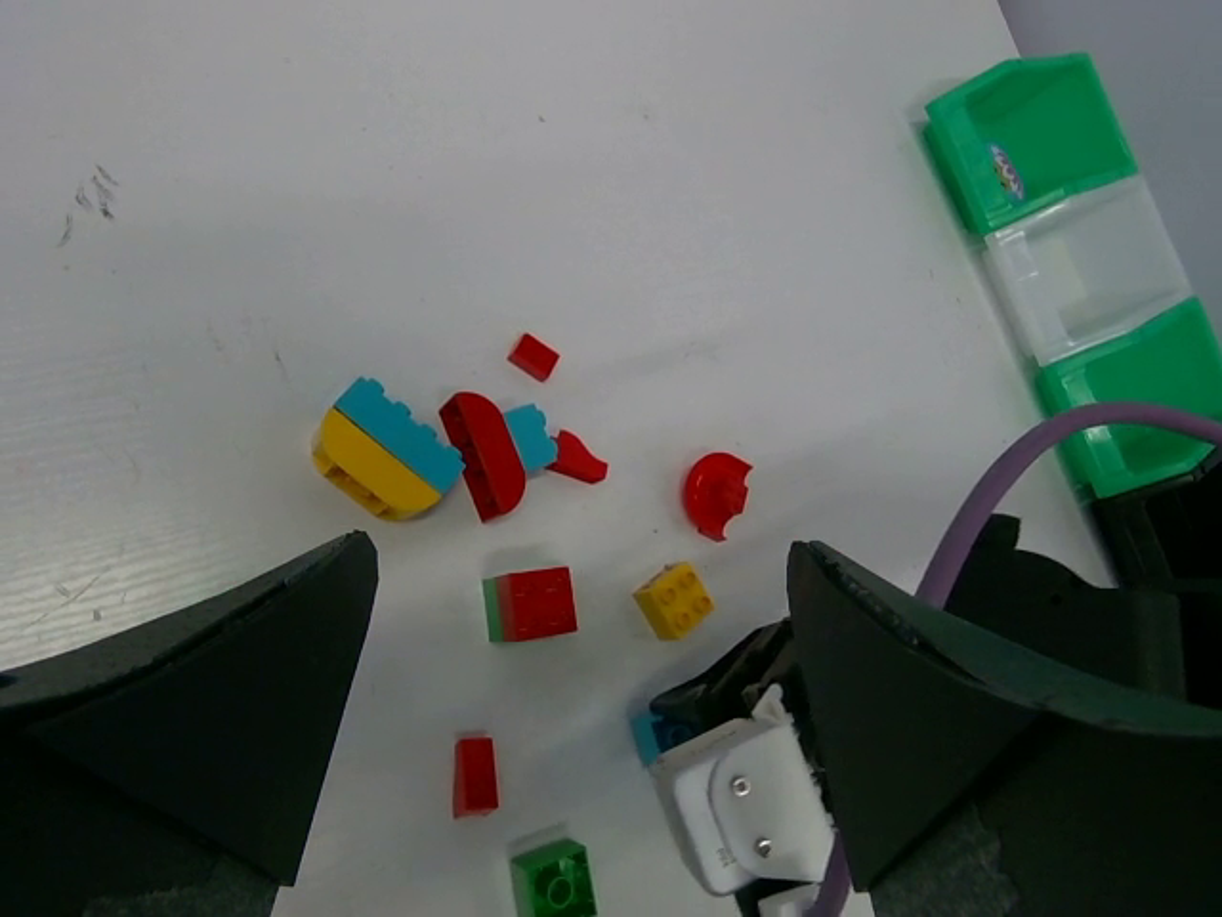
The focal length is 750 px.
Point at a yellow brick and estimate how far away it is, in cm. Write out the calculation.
Position in the image: (673, 602)
Opposite edges: (646, 622), (701, 583)
Size in the image = sqrt((701 - 646)^2 + (622 - 583)^2) = 67 px
Real size ≈ 3.7 cm
Distance from the camera = focal length * real size / size in the image = 750 * 3.7 / 67 = 41.4 cm
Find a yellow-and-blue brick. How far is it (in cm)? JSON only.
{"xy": [380, 455], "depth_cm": 33.8}
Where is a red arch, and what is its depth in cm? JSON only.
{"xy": [482, 455], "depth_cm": 36.2}
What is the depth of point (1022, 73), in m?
0.622
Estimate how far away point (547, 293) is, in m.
0.435
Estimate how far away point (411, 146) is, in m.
0.413
